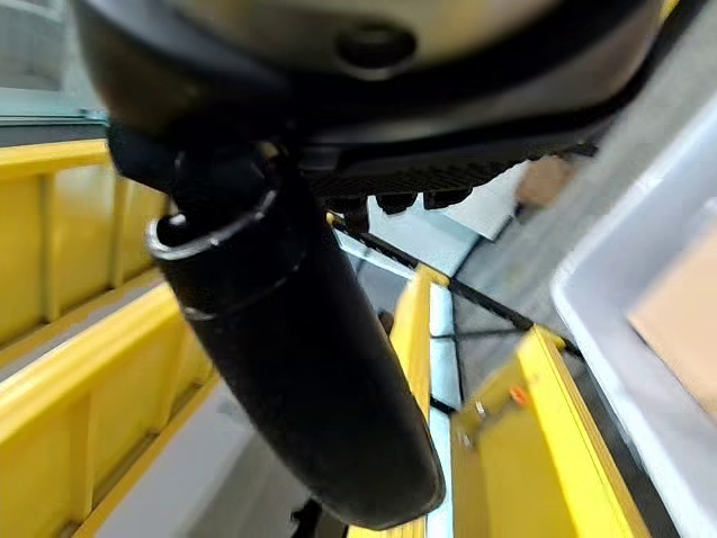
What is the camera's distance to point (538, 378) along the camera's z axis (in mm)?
754

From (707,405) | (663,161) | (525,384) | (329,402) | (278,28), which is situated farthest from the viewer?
(525,384)

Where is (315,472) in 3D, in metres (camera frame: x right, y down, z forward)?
(-0.009, 0.045, 0.074)

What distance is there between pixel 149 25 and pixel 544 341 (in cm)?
93.4

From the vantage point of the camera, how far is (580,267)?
393 mm

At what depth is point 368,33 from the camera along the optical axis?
44mm

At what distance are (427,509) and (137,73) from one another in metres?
0.11

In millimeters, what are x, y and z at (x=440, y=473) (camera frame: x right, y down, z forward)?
(23, 57, 93)

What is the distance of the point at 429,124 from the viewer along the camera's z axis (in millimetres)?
53

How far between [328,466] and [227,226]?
5.5 centimetres

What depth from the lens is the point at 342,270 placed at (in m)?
0.07

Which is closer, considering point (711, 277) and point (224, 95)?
point (224, 95)

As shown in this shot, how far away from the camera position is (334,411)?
68 mm

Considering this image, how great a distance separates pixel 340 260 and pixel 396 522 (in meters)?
0.07

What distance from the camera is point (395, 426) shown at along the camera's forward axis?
7.5cm

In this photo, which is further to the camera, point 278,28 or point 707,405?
point 707,405

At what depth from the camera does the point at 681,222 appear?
1.159 ft

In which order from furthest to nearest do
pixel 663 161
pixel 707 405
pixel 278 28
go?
pixel 663 161 > pixel 707 405 > pixel 278 28

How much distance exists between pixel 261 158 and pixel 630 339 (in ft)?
1.36

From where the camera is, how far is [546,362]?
759mm

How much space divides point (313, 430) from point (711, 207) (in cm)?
46.1

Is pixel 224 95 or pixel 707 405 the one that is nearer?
pixel 224 95

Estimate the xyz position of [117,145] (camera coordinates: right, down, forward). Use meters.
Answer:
(-0.039, -0.020, 0.055)
